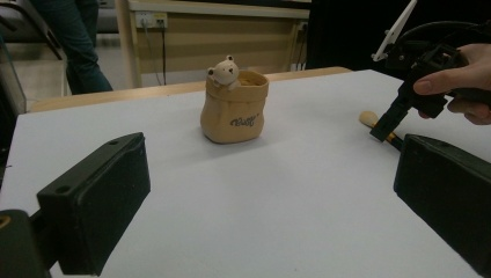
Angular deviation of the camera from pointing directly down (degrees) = 59
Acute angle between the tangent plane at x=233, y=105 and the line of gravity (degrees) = 3
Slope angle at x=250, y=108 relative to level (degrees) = 88
